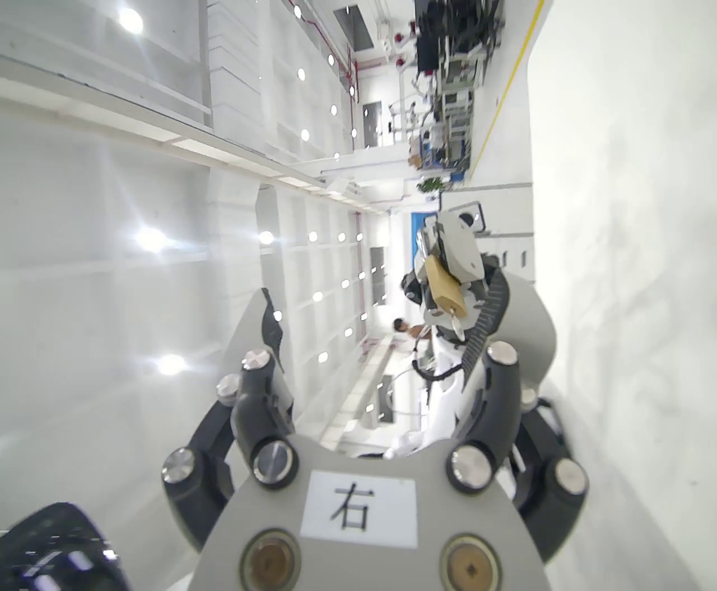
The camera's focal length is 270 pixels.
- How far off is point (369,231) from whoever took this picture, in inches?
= 330.0
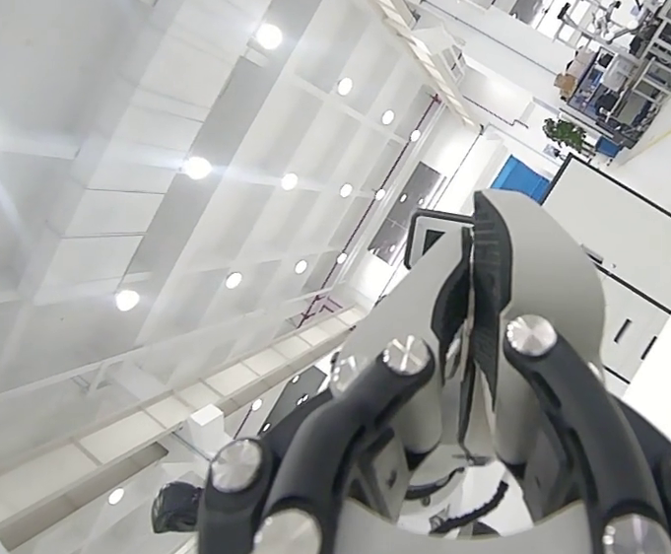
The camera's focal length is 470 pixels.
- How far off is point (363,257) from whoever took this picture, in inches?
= 315.8
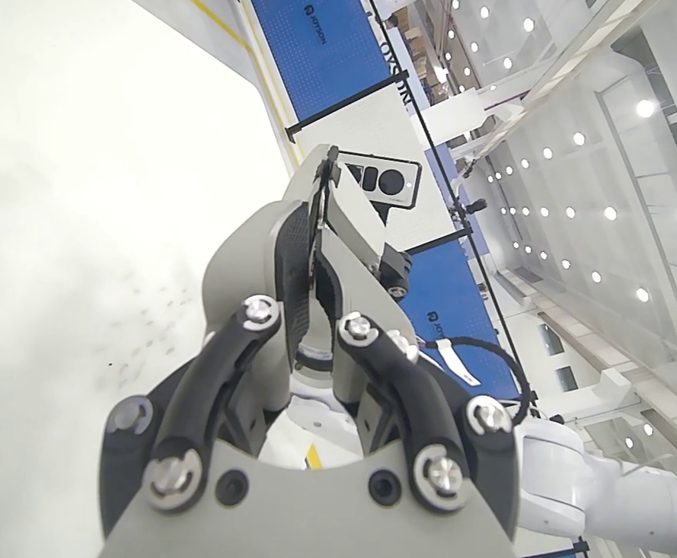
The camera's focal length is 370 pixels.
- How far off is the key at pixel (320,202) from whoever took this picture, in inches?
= 5.4
